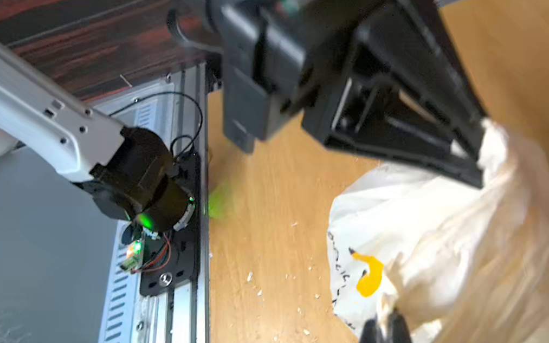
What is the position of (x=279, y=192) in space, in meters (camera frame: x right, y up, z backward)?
(0.014, -0.027, -0.541)

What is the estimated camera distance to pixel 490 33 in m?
0.538

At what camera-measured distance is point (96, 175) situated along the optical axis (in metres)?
0.449

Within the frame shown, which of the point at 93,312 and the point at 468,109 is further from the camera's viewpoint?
the point at 93,312

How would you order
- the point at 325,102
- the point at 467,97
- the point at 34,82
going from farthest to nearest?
the point at 34,82
the point at 325,102
the point at 467,97

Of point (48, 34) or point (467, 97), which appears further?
point (48, 34)

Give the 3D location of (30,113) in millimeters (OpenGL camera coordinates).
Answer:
(-213, 54, -405)

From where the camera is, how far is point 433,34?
0.382 feet

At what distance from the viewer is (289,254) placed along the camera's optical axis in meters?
0.485

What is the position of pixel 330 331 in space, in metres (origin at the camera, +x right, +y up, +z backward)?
(0.066, -0.162, -0.415)

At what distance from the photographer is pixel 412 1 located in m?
0.118

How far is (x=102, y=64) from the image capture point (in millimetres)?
773

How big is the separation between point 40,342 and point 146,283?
0.139 meters

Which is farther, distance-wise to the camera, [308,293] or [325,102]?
[308,293]

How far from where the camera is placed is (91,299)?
1.871 ft

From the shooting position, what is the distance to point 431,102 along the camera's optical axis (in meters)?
0.121

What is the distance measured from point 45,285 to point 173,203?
21.2 centimetres

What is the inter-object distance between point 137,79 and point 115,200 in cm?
39.5

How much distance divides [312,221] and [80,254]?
1.118ft

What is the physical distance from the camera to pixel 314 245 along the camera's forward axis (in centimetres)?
47.6

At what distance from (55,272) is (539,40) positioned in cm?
79.2

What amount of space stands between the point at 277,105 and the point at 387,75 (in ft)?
0.130

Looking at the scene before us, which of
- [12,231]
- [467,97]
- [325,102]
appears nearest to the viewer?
[467,97]
